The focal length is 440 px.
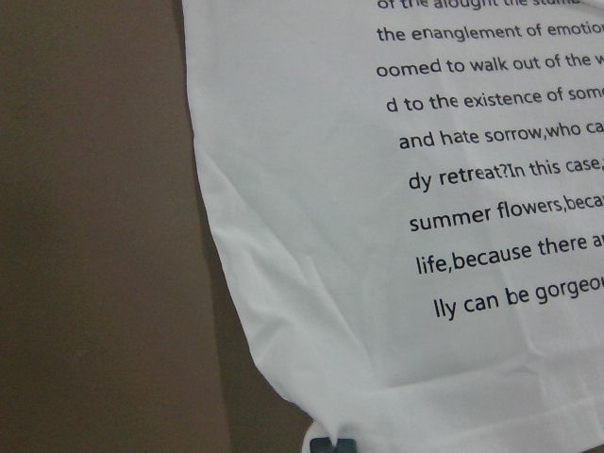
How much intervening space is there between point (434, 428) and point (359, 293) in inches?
2.87

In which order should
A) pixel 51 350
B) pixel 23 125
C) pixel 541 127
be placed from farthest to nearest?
pixel 541 127, pixel 23 125, pixel 51 350

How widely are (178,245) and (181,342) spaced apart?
0.149 feet

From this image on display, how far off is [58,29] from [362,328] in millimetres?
222

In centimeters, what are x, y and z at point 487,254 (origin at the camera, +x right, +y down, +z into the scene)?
(9.8, 1.3, 23.3)

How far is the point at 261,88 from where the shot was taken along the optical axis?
0.24 m

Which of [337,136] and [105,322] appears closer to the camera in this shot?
[105,322]

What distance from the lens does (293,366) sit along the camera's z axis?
0.654 ft

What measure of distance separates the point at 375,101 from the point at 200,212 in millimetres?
114

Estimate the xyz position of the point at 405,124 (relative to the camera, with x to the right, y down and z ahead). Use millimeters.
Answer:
(57, -58, 244)

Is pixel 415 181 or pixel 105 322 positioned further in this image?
pixel 415 181

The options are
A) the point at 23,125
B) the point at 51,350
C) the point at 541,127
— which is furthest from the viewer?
the point at 541,127

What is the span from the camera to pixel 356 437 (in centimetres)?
19.7

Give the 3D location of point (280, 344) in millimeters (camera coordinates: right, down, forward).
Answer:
(-10, 54, 203)

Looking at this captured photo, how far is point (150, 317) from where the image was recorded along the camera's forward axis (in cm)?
20.4

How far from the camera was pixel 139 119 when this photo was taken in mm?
225

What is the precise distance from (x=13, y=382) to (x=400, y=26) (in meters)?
0.27

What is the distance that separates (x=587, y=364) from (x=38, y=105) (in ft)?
1.02

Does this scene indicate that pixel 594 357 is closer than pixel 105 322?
No

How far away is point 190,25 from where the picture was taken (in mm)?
241

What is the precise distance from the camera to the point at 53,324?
0.20 meters

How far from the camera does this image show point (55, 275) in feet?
0.66

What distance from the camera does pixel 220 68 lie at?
237 millimetres
